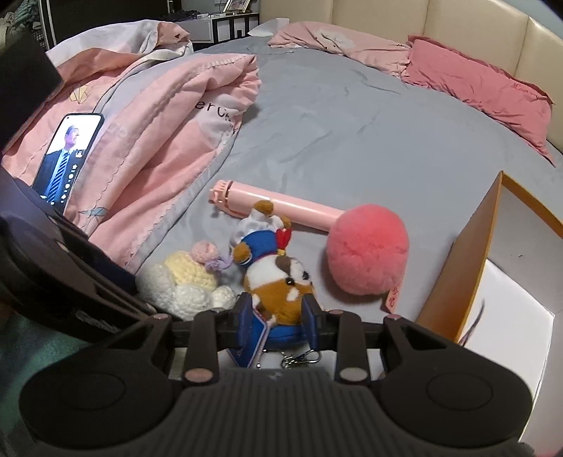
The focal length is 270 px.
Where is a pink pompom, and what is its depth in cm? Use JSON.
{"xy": [368, 238], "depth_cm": 21.0}
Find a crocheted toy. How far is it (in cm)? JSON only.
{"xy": [182, 284], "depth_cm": 19.1}
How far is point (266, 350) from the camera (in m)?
0.220
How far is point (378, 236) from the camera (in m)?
0.209
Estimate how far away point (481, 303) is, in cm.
23.2
